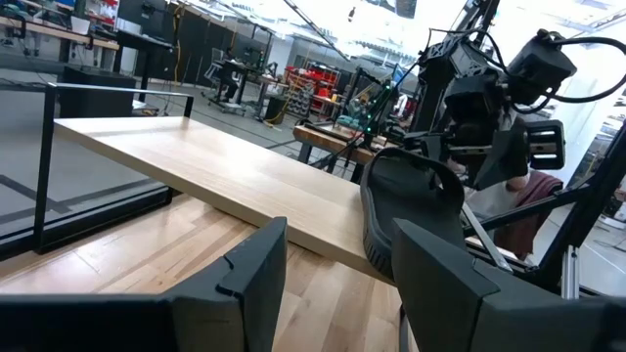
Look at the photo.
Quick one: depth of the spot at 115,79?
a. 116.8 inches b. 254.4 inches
a.
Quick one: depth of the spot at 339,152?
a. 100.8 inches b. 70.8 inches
b.
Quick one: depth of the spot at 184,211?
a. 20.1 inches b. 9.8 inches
a.
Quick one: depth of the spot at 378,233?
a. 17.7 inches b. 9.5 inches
b.
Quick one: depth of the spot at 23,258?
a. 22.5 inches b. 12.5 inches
b.
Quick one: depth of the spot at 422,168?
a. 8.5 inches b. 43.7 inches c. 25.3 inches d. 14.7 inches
d.
